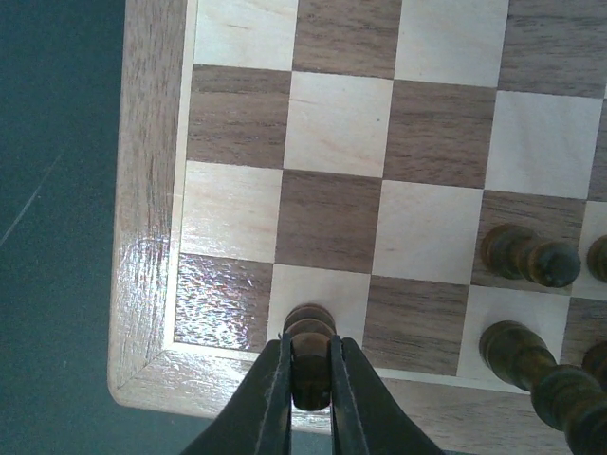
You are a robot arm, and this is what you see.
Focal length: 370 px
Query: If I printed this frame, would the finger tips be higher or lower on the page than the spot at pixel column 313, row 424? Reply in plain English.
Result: The finger tips are higher in the frame.
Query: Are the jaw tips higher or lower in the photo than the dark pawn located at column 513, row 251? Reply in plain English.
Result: In the photo, the jaw tips appear lower than the dark pawn located at column 513, row 251.
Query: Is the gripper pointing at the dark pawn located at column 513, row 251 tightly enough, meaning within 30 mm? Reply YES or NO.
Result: NO
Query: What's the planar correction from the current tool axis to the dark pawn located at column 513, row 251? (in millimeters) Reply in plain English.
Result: Move the gripper 55 mm right and 22 mm up.
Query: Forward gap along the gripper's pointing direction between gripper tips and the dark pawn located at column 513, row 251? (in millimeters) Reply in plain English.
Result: 17 mm along the approach axis.
